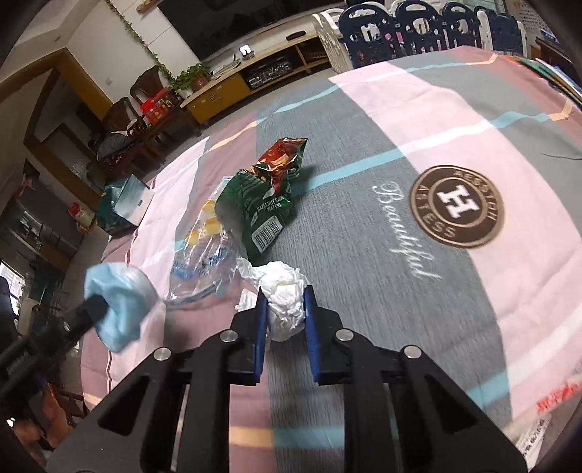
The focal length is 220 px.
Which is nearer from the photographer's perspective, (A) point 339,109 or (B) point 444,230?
(B) point 444,230

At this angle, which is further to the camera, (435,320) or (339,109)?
(339,109)

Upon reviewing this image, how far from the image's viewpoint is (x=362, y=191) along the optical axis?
0.179 meters

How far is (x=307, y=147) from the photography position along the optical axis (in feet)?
0.808

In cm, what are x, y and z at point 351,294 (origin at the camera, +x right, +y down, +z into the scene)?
(4.1, 3.8, 14.0)

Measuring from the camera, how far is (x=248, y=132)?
34.3 cm

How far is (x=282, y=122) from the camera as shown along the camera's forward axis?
1.016ft

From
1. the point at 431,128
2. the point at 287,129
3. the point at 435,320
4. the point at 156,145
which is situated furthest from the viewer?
the point at 156,145

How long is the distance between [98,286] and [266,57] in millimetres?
2207

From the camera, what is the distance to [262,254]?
18.9 centimetres

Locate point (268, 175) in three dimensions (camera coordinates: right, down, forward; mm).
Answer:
(-17, -50, 183)

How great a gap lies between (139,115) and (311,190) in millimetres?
2926

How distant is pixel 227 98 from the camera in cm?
178.6

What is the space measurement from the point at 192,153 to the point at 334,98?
0.982 feet

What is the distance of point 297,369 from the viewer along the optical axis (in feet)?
0.416

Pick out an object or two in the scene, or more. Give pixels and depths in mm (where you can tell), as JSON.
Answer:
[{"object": "crumpled white tissue", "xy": [282, 293], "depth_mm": 110}, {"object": "green wafer wrapper", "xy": [264, 202], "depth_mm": 176}, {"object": "round brown logo", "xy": [457, 206], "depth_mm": 133}, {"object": "clear plastic wrapper", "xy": [202, 255]}]

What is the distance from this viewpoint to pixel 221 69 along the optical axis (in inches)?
67.83

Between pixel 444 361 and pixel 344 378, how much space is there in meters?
0.078
